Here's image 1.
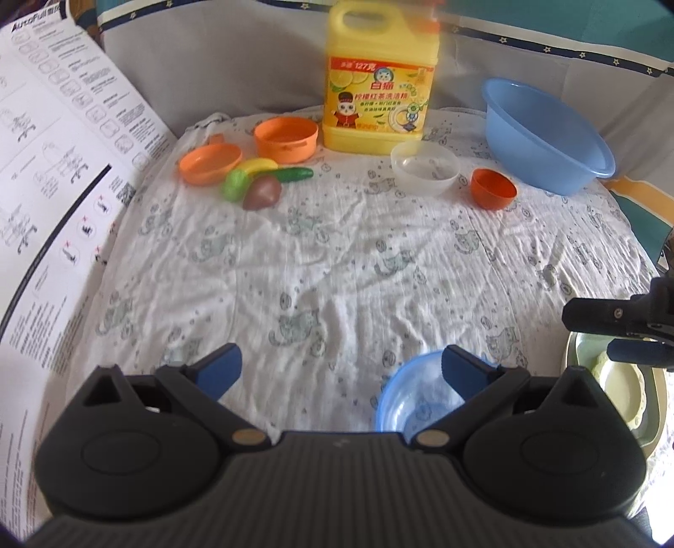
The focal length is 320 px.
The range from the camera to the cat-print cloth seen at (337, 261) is 12.2 inches.
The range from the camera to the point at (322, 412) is 8.6 inches.
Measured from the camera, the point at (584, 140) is 16.7 inches away.
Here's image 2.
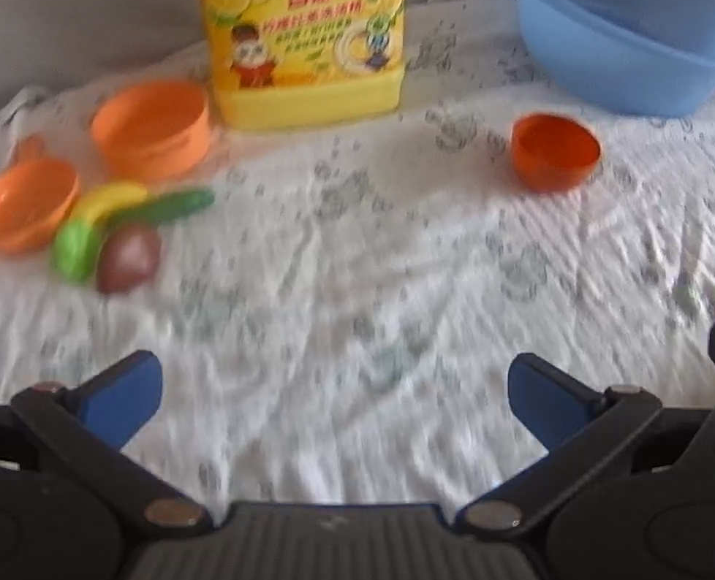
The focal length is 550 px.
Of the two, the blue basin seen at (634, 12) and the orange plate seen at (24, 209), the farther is the blue basin.
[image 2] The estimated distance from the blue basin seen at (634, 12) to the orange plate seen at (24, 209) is 25.2 inches.
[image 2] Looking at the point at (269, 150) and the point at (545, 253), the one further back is the point at (269, 150).
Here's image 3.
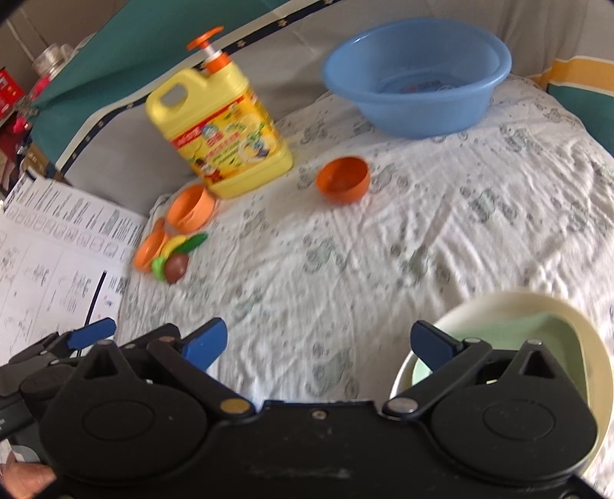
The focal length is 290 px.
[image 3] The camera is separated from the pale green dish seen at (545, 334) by 6.4 inches.
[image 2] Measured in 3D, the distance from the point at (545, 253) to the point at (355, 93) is 7.3 inches.
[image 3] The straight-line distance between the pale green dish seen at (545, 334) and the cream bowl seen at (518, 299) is 1.5 inches.
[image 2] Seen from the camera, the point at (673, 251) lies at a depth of 13.1 inches.
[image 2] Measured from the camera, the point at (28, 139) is 15.7 inches away.
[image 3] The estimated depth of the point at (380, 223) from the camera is 12.2 inches.
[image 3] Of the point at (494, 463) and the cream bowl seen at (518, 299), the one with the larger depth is the cream bowl seen at (518, 299).
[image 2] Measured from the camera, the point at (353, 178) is 14.7 inches away.
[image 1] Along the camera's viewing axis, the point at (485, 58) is 17.6 inches out.
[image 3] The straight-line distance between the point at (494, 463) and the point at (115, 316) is 25.7 inches.
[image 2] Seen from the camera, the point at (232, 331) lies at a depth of 11.9 inches.
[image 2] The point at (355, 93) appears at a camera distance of 15.5 inches.
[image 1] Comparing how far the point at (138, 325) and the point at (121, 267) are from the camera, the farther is the point at (121, 267).
